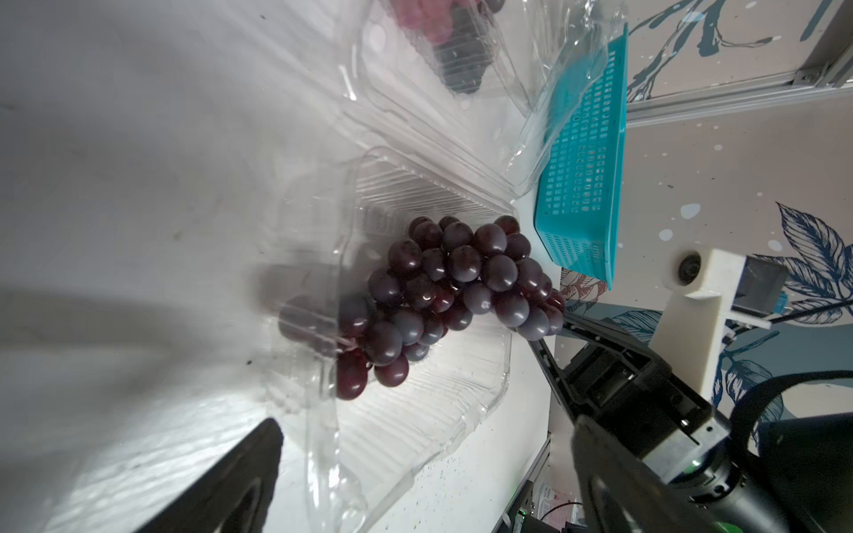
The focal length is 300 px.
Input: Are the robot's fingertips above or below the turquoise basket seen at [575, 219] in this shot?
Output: The robot's fingertips appear below the turquoise basket seen at [575, 219] in the shot.
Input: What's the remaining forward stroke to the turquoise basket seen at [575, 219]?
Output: Approx. 33.9 centimetres.
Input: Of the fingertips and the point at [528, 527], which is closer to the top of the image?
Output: The fingertips are nearer the top of the image than the point at [528, 527].
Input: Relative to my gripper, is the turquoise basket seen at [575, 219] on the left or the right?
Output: I'm going with right.
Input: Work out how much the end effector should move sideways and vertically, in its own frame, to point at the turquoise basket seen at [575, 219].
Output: You'd move 21.3 centimetres right and 5.4 centimetres down.
